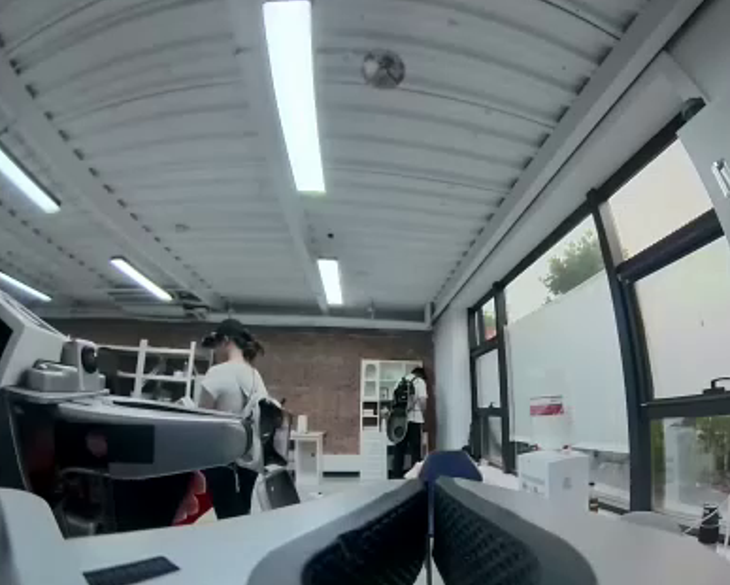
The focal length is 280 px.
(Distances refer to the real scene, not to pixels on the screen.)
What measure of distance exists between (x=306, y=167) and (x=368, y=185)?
2.527 ft

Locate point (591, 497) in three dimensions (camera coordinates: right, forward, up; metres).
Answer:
(1.320, 1.085, -1.221)

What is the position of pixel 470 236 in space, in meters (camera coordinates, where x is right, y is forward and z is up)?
(1.146, 3.020, 0.645)

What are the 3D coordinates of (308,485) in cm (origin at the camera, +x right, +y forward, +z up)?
(-92.1, 355.3, -268.8)

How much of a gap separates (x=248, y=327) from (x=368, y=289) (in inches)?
90.52

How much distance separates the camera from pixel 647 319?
1.152 metres

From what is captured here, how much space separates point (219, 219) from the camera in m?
3.094

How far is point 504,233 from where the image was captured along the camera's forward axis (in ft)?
8.307

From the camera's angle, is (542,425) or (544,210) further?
(544,210)

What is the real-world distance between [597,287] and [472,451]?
112.09 inches

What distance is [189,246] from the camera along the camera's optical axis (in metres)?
3.583

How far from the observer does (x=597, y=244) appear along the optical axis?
1685 mm

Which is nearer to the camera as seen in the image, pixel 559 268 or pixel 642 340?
pixel 642 340

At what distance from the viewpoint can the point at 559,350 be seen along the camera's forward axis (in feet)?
6.596

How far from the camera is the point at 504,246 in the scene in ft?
8.481

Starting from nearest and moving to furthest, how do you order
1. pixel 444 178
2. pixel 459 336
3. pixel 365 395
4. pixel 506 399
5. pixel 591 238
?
1. pixel 591 238
2. pixel 444 178
3. pixel 506 399
4. pixel 459 336
5. pixel 365 395

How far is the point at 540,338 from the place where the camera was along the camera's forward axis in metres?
2.319

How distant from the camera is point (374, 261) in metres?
3.743

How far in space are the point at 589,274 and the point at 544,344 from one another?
816mm

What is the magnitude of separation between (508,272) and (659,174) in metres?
1.972

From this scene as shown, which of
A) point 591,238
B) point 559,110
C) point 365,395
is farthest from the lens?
point 365,395

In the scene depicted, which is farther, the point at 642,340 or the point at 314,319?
the point at 314,319

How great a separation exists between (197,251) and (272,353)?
6.760 feet
